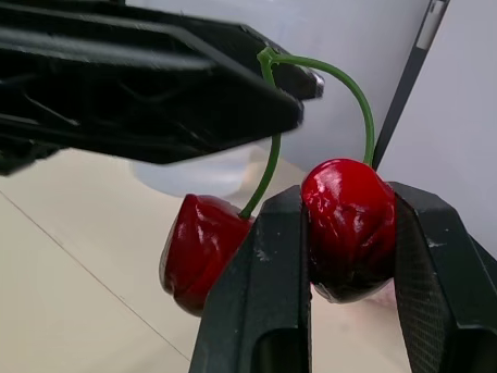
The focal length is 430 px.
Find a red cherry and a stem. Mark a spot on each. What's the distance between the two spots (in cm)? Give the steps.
Red cherry: pixel (349, 203), depth ≈ 8.5 cm
Stem: pixel (265, 57), depth ≈ 11.1 cm
Gap across the image ≈ 4.1 cm
Depth gap = 11.1 - 8.5 = 2.6 cm
Total distance = √(gap across the image² + depth gap²) = √(4.1² + 2.6²) = 4.9 cm
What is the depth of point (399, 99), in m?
0.729
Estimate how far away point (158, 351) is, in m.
0.333
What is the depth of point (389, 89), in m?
0.728
